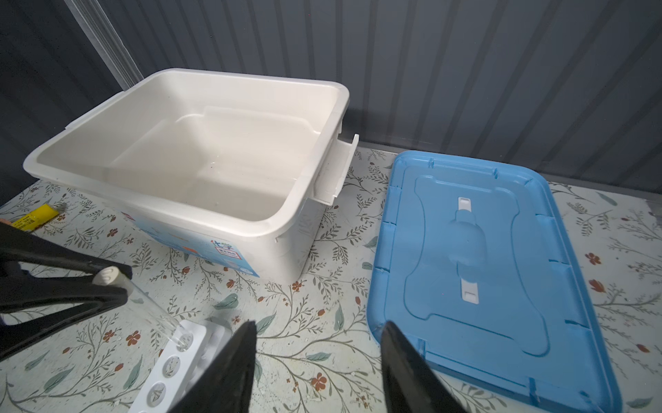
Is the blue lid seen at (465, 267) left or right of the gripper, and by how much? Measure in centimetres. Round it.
20 cm right
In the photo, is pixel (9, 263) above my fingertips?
Yep
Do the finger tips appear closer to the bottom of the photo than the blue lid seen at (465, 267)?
Yep
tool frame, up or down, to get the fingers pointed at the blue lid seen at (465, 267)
Down
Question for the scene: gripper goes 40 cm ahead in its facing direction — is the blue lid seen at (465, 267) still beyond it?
Nope
